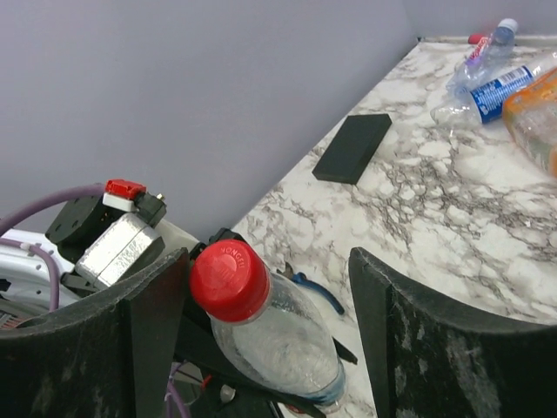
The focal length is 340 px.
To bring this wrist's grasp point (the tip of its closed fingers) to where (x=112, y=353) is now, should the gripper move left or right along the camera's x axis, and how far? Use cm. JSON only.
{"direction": "left", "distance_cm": 3.4}

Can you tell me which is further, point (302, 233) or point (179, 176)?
point (179, 176)

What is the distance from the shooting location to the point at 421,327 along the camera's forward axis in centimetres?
7.0

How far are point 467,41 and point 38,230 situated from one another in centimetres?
93.6

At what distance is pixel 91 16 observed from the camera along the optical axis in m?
0.55

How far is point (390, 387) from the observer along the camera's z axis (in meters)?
0.09

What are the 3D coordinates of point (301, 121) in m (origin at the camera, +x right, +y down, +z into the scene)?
(0.048, -0.211, 0.800)

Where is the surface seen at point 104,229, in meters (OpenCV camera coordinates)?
(-0.124, 0.013, 0.238)

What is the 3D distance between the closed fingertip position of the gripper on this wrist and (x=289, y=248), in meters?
0.49

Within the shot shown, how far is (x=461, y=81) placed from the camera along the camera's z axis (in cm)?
59.2

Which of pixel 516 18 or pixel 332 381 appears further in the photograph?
pixel 516 18

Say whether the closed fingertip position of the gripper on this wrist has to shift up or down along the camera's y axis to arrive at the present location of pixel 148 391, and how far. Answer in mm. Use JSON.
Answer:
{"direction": "down", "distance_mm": 34}

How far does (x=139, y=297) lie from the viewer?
96 mm

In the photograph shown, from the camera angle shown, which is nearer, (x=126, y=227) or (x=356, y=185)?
(x=126, y=227)

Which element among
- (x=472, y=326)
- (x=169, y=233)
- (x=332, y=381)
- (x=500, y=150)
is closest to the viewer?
(x=472, y=326)

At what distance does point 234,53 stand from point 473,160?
47.8 centimetres

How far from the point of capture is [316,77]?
76.9cm

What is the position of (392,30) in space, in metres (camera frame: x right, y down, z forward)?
(0.265, -0.429, 0.802)

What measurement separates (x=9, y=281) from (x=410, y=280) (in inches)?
18.49

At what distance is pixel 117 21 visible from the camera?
56.9 cm

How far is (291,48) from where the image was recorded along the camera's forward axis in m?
0.72

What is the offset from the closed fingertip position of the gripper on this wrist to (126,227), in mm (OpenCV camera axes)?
(-82, -10, 44)

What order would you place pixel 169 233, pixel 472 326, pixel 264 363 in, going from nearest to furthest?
pixel 472 326 → pixel 264 363 → pixel 169 233

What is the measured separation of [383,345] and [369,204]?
51.0 centimetres

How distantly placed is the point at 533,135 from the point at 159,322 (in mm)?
487

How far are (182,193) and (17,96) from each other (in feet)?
1.08

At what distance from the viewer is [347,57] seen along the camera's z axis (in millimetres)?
783
